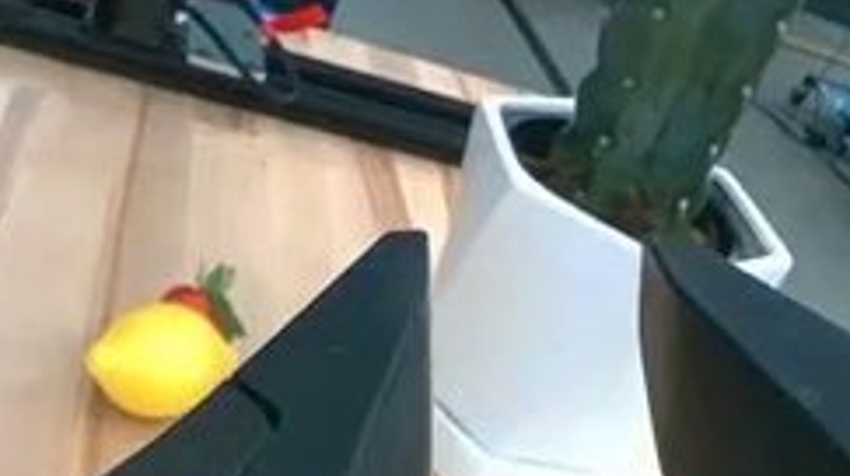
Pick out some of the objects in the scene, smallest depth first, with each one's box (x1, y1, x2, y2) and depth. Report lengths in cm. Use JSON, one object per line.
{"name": "yellow lemon", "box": [84, 301, 238, 420], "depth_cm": 43.0}
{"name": "red strawberry", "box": [161, 262, 245, 343], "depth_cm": 48.6}

